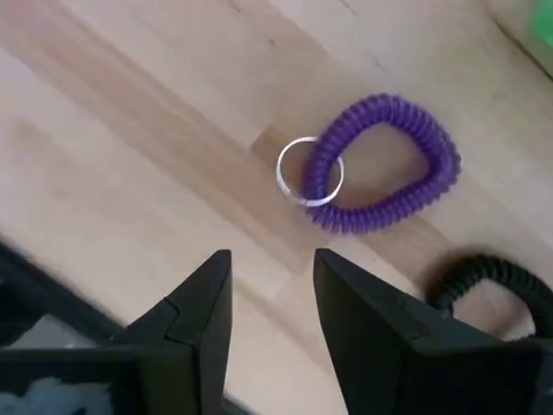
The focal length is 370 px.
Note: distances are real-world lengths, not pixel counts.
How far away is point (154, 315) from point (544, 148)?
14.0 centimetres

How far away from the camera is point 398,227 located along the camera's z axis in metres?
0.147

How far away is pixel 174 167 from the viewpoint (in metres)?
0.142

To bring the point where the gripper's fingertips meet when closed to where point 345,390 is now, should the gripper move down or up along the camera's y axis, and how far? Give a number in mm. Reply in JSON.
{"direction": "down", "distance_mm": 25}

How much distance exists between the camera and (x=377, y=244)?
150mm

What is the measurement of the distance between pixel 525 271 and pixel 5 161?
20.7 cm

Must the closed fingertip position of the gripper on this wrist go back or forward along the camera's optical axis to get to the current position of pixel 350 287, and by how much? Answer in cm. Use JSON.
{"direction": "back", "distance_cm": 2.7}

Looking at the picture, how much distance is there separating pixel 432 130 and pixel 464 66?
0.023 m

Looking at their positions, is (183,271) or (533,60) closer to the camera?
(533,60)

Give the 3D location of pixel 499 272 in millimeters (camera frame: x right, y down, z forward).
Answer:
(82, 24, 146)

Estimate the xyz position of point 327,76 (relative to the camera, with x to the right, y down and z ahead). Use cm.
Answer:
(1.7, -4.5, 13.0)

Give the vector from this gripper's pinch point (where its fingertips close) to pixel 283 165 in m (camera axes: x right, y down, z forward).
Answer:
(0.001, -0.033, 0.031)

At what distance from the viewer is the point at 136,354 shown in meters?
0.034

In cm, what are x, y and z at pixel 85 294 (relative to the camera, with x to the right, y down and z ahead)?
(-8.6, 3.9, 16.1)

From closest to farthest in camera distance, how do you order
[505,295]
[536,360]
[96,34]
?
[536,360] → [96,34] → [505,295]

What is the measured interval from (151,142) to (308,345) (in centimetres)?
10.8

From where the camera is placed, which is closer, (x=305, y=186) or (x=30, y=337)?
(x=305, y=186)

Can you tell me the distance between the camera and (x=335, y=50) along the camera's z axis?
12.7cm

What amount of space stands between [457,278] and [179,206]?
0.111m

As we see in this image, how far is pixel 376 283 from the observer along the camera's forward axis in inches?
3.39

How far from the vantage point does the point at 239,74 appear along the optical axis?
0.130 meters

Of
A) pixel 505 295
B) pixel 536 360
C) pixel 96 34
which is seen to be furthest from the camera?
pixel 505 295

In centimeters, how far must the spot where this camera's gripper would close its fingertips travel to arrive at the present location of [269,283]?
4.9

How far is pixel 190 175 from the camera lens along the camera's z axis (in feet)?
0.468

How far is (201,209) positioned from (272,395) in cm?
9.6

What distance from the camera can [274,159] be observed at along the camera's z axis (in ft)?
0.459

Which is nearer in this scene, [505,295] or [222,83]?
[222,83]
